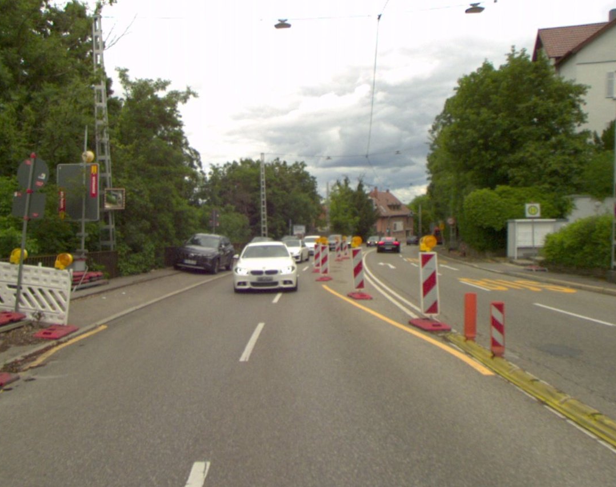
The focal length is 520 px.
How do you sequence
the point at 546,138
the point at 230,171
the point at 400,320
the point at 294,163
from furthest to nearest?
the point at 294,163
the point at 230,171
the point at 546,138
the point at 400,320

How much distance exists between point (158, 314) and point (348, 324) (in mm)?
4381

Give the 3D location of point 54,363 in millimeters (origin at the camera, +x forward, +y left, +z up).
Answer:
(7036, 3687, -1731)

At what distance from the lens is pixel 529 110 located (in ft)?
107

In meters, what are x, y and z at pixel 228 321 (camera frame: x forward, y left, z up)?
(10.52, 1.71, -1.61)

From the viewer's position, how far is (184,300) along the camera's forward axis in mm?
14186

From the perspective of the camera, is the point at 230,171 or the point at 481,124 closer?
the point at 481,124

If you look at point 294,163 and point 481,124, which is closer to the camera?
point 481,124

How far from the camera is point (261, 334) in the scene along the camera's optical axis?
9189 mm

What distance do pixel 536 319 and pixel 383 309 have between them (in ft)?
10.0

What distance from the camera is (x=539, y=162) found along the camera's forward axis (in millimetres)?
31217

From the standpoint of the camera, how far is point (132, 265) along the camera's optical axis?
18189 mm

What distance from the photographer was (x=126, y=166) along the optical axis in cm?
2292

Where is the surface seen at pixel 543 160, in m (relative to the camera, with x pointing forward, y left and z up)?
(31.76, -13.00, 4.72)

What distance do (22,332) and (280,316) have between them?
17.1 ft

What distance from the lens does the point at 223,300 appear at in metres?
14.1

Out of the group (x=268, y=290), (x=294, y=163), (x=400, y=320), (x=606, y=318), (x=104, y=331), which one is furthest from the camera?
(x=294, y=163)

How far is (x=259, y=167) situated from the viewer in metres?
56.5

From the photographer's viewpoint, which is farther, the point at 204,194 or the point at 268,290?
the point at 204,194

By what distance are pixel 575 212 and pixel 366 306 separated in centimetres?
2147

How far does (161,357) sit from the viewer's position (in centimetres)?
740

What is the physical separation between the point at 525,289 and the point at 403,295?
4719 millimetres

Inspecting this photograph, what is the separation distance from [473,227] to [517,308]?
21.2 m
